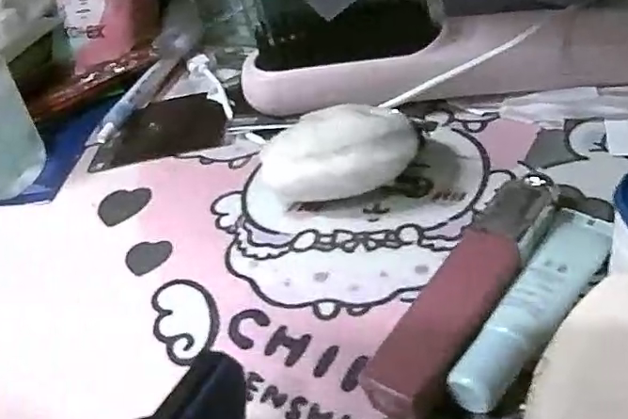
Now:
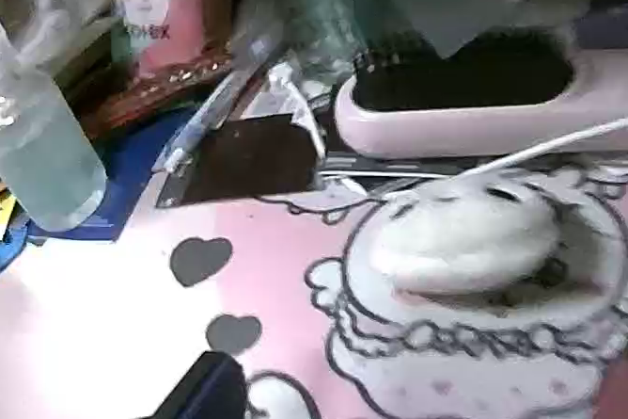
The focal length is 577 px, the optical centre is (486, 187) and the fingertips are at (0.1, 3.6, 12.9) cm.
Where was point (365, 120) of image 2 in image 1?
[264, 79]
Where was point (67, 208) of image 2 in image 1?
[11, 176]
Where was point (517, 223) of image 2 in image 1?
[380, 129]
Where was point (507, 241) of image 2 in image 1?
[371, 143]
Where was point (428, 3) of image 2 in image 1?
out of view
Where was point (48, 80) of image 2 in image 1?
[1, 62]
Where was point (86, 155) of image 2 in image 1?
[29, 131]
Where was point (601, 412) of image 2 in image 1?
[449, 268]
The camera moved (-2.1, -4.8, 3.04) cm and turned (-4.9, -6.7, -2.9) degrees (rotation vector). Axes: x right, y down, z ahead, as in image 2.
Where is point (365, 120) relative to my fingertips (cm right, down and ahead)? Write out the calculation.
Same point in image 1: (264, 79)
Lens distortion: too large to triangulate
Estimated depth ≈ 21.6 cm
Right of the camera = (x − centre x) × depth / focal length = (365 − 486) × 21.6 / 577 = -4.5 cm
Down from the camera = (y − centre y) × depth / focal length = (120 − 187) × 21.6 / 577 = -2.5 cm
From the fingertips = (right, down, depth) − fingertips = (-4.5, -2.5, 21.6) − (0.1, 3.6, 12.9) = (-4.6, -6.1, 8.7) cm
If I closed now, would that point be between the fingertips? no
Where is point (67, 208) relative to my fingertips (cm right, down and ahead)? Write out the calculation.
Same point in image 1: (11, 176)
Lens distortion: too large to triangulate
Estimated depth ≈ 21.7 cm
Right of the camera ≈ -19.6 cm
Down from the camera ≈ 1.0 cm
From the fingertips = (right, down, depth) − fingertips = (-19.6, 1.0, 21.7) − (0.1, 3.6, 12.9) = (-19.7, -2.6, 8.8) cm
If I closed now, would that point be between the fingertips? no
